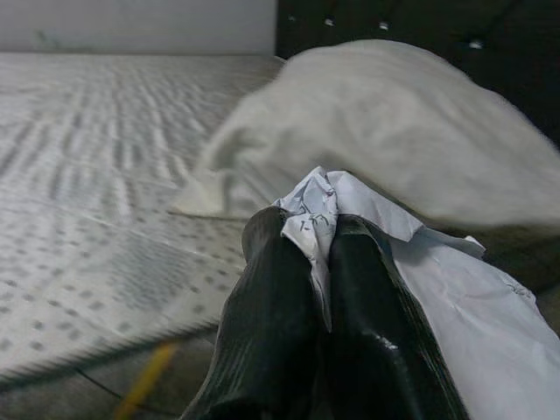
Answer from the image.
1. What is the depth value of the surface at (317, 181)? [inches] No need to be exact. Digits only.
4
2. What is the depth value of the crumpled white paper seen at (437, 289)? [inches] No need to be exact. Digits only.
4
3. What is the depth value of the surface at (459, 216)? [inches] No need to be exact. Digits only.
12
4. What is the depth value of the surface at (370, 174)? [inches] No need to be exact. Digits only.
13
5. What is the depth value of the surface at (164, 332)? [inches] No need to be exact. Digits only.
10
